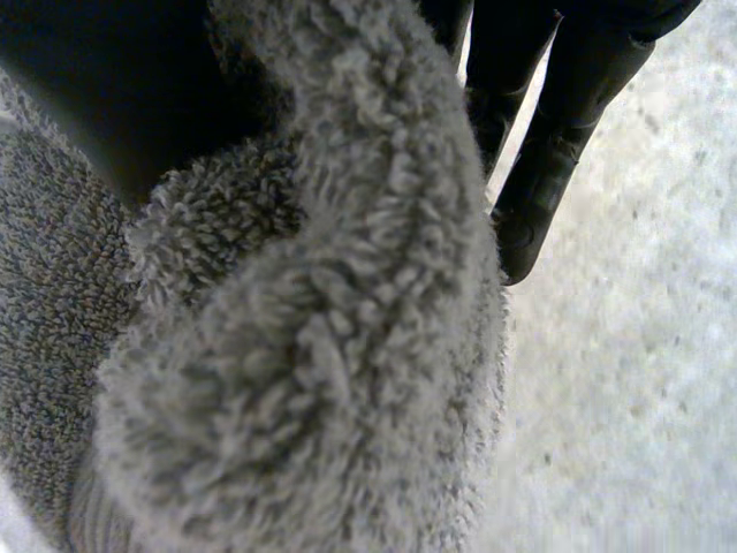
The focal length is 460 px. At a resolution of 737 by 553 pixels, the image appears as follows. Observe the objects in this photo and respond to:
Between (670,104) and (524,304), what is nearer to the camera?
(524,304)

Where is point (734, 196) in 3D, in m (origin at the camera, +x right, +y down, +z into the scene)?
(0.454, -0.094, 0.552)

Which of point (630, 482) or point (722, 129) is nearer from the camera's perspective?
point (630, 482)

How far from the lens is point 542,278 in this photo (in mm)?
494

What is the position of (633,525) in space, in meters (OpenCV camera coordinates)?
(0.252, 0.237, 0.420)

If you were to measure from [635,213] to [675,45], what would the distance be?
0.946ft

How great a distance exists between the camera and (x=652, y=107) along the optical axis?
1.924 feet

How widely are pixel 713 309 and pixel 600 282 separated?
0.430 feet

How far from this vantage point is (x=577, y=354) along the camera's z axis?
470mm

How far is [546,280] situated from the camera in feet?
1.619

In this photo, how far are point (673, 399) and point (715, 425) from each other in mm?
47

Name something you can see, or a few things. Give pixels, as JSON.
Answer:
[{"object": "grey towel", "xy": [288, 346]}]

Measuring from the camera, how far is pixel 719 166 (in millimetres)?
565

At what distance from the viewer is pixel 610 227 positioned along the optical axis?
52.2cm

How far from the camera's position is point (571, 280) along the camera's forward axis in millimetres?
496

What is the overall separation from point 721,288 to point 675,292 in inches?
2.27

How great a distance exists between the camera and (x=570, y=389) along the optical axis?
1.501ft
